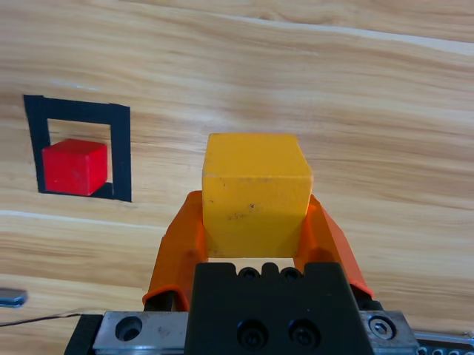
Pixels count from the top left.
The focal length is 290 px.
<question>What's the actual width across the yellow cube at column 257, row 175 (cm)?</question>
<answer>I'd estimate 4.1 cm.</answer>
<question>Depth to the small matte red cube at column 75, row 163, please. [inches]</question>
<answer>Close to 10.0 in.</answer>
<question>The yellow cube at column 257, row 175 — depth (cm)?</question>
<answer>Roughly 10.7 cm from the viewpoint.</answer>
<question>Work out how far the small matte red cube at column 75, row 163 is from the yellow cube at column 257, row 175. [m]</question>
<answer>Close to 0.212 m.</answer>
